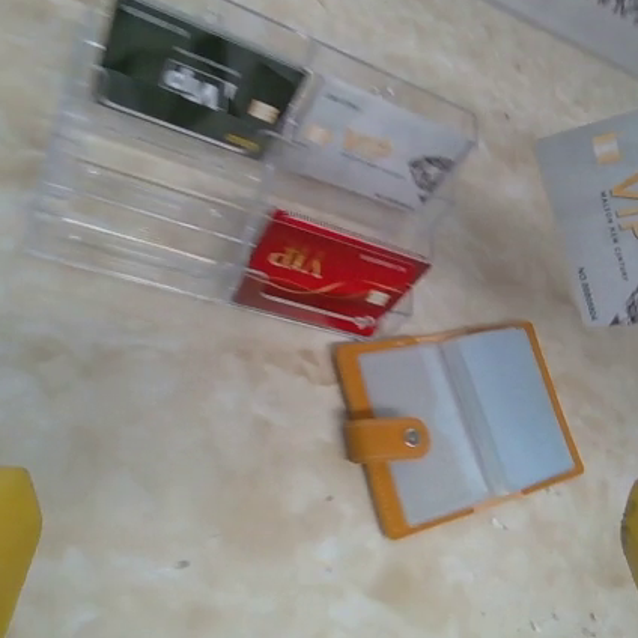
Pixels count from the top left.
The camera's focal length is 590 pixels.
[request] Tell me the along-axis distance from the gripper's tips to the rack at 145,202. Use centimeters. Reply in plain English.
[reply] Ignoring sideways offset, the rack at 145,202 is ahead of the fingertips along the approach axis by 23.5 centimeters.
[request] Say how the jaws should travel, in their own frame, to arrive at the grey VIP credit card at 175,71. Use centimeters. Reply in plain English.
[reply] Measured from the fingertips in the tool frame, the grey VIP credit card at 175,71 lies 7.1 centimeters left, 4.2 centimeters up and 21.1 centimeters forward.
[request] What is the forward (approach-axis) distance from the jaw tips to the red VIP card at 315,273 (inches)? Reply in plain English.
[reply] Measured along the approach axis, the fingertips are short of the red VIP card at 315,273 by 8.2 inches.
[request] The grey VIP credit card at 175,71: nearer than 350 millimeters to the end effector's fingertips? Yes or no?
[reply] yes
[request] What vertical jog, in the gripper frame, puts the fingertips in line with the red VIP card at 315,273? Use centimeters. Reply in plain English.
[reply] In the gripper's own frame, the vertical correction needed to align with the red VIP card at 315,273 is 5.6 centimeters down.
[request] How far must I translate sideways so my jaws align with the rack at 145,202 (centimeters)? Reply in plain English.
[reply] The left/right displacement of the rack at 145,202 relative to the tool tip is 10.0 centimeters left.
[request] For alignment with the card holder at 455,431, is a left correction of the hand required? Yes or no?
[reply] no
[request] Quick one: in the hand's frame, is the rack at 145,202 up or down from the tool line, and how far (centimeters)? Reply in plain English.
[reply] The up/down offset of the rack at 145,202 from the tool axis, in the gripper frame, is 2.7 centimeters down.
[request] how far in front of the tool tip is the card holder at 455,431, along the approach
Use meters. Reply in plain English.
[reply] Only counting the approach direction, the card holder at 455,431 is forward of the fingertip plane by 0.196 meters.
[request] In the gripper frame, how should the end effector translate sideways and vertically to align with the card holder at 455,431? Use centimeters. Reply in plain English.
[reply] To center the card holder at 455,431 on the tool axis, the gripper moves 7.0 centimeters right and 14.8 centimeters down.
